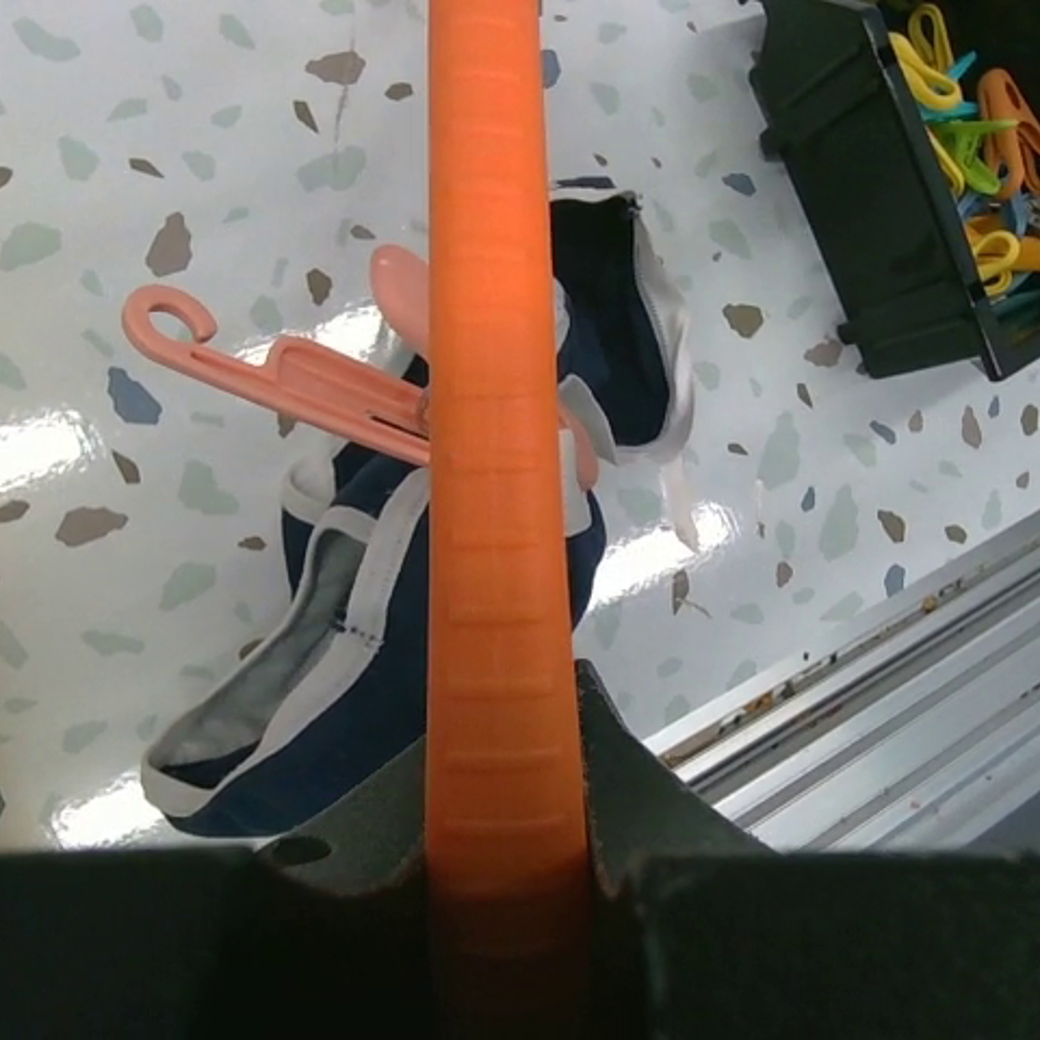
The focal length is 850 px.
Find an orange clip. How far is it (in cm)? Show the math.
Location: (1023, 157)
Opposite edges: (998, 70), (1034, 191)
Apparent size = √((1034 − 998)² + (191 − 70)²) = 126 px
Physical size ≈ 5.4 cm
Distance from the camera = focal length × physical size / apparent size = 850 × 5.4 / 126 = 36.4 cm
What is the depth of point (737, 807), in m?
0.363
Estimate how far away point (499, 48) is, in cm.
8.4
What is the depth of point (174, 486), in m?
0.285
